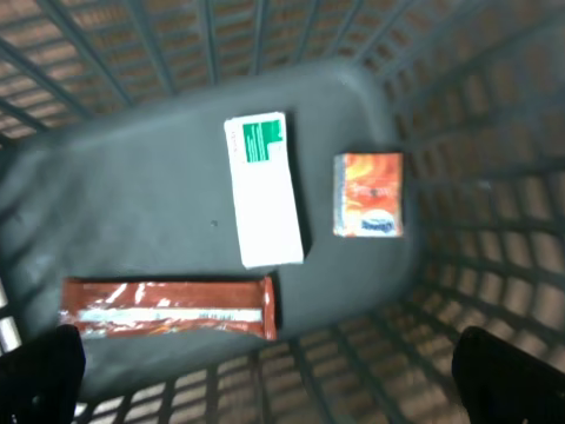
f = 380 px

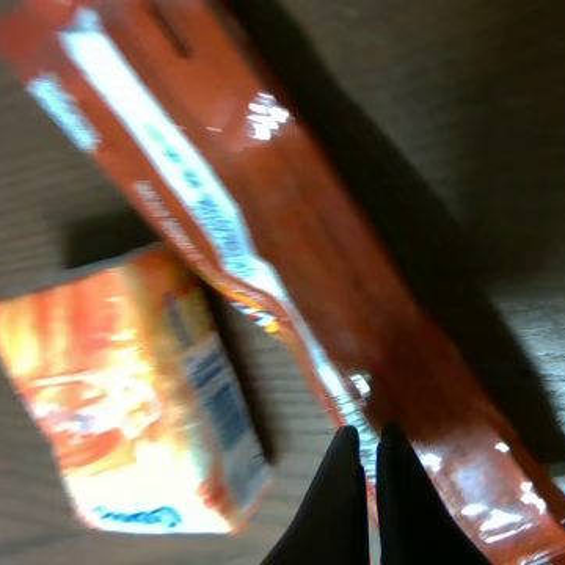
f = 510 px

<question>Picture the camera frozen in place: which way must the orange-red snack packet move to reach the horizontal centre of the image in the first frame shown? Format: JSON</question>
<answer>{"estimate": "left"}</answer>
